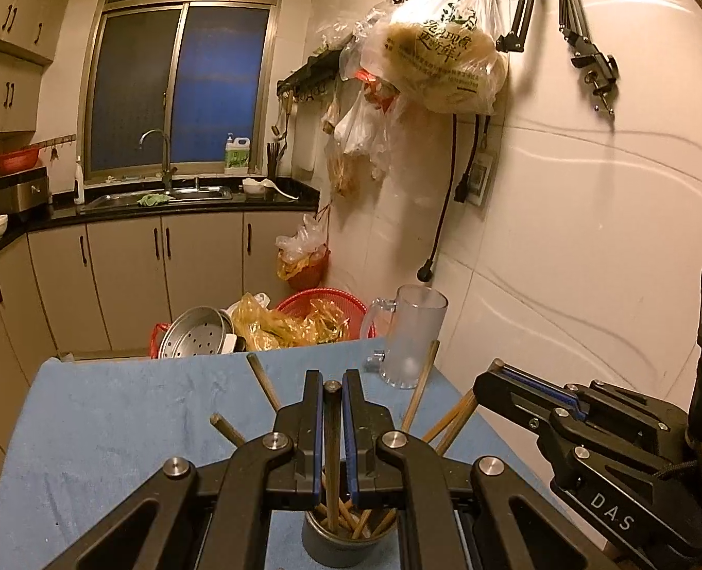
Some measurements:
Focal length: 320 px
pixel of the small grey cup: column 346, row 545
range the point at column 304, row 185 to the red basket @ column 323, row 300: 0.817 metres
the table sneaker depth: can't see any table sneaker
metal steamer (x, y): column 199, row 339
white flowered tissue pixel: white flowered tissue not found
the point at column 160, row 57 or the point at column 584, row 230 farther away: the point at column 160, row 57
